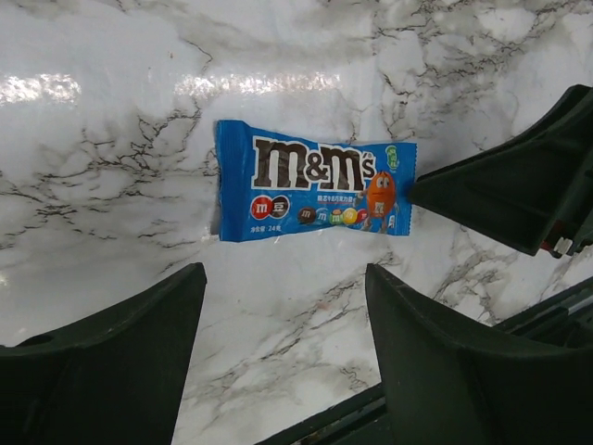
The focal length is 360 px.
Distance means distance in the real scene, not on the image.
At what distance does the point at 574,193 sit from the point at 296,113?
162mm

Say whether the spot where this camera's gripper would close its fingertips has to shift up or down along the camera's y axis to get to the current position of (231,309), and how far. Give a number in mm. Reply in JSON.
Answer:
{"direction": "down", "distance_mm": 31}

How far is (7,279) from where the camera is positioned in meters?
0.159

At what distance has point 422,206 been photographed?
24.1 centimetres

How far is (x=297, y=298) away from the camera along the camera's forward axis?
24.5 centimetres

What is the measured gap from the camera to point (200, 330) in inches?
8.40

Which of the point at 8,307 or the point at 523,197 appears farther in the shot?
the point at 523,197

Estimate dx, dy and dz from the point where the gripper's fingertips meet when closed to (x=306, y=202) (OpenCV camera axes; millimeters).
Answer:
(11, -33, 59)

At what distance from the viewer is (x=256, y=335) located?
9.23 inches

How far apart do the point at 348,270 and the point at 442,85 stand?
0.507 feet

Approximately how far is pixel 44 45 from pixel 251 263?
0.143 m

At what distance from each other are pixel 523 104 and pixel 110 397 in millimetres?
381

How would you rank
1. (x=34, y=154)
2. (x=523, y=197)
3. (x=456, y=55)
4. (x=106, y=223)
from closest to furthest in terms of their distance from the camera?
1. (x=34, y=154)
2. (x=106, y=223)
3. (x=523, y=197)
4. (x=456, y=55)

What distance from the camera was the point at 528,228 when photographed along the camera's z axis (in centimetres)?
21.4

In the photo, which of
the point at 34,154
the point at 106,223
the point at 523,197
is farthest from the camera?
the point at 523,197

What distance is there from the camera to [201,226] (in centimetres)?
19.9

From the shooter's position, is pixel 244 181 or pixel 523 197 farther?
pixel 523 197

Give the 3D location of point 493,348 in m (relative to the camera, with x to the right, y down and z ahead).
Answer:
(0.036, 0.022, 0.066)

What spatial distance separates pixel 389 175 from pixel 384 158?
0.038 ft

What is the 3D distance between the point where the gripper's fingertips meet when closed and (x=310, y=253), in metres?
0.094

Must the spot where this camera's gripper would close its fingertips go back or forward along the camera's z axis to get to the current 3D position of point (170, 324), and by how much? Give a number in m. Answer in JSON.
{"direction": "back", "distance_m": 0.034}

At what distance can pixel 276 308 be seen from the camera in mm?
238

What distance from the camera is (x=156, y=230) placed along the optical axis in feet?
0.615

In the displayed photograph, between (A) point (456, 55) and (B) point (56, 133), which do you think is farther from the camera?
(A) point (456, 55)

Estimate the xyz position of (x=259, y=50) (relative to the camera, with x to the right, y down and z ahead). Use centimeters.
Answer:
(-2.1, -9.5, 19.4)

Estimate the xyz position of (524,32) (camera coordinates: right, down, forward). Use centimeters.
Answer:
(19.3, -16.6, 30.6)

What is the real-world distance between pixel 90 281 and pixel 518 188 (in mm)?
240
